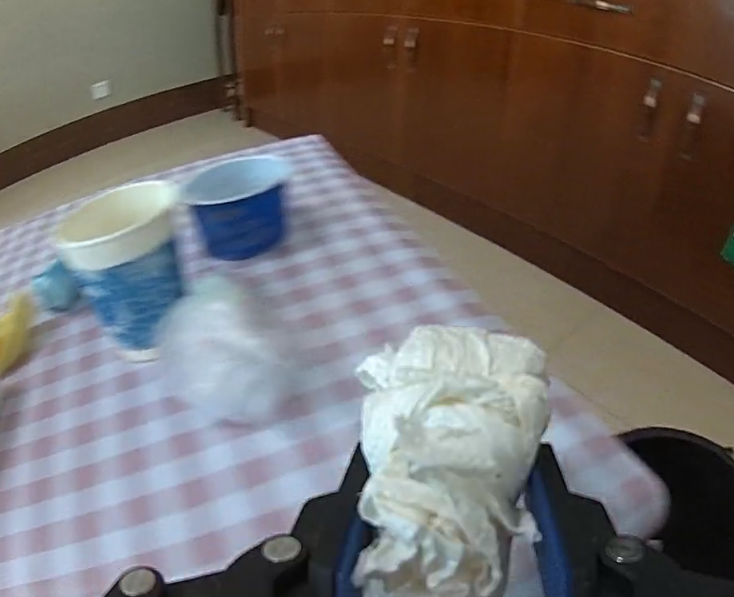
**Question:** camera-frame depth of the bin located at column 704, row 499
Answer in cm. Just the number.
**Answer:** 43.7

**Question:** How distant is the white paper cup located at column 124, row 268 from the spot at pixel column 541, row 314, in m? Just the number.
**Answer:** 0.923

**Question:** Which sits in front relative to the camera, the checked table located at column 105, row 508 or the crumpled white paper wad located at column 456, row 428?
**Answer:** crumpled white paper wad

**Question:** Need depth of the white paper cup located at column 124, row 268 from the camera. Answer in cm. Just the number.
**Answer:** 22.7

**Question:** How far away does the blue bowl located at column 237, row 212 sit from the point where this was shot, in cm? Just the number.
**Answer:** 32.0

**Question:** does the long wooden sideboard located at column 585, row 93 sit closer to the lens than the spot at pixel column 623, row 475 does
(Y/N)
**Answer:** N

